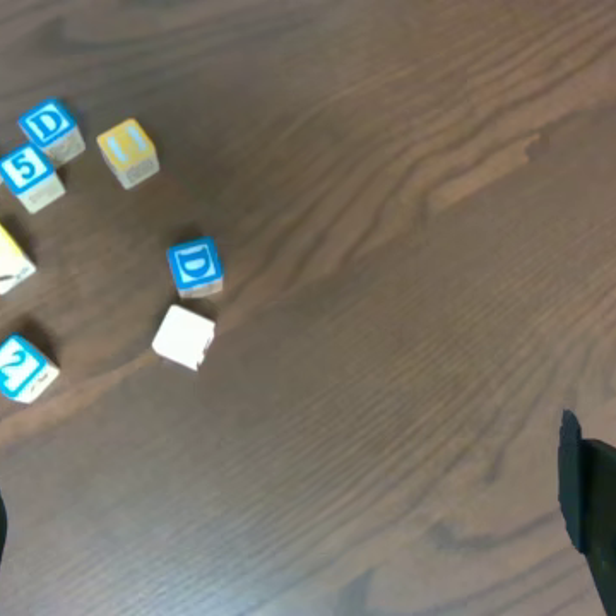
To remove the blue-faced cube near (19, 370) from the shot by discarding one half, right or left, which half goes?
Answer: left
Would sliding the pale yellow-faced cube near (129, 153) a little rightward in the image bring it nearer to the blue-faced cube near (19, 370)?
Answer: no
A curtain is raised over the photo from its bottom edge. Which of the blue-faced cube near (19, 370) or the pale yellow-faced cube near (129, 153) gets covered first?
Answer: the blue-faced cube
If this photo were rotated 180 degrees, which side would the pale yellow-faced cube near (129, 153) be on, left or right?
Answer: right
